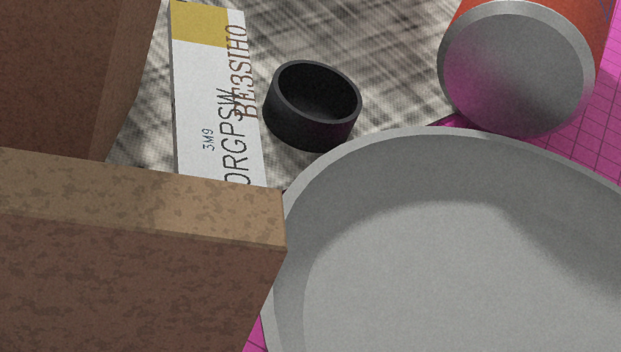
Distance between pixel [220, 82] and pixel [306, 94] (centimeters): 4 cm
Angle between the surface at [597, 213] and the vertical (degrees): 49°
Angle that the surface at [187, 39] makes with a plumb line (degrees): 90°
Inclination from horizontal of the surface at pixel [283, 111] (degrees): 89°
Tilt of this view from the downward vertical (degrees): 48°
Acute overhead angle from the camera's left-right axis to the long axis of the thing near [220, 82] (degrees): 82°
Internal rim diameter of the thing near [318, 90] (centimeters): 3 cm
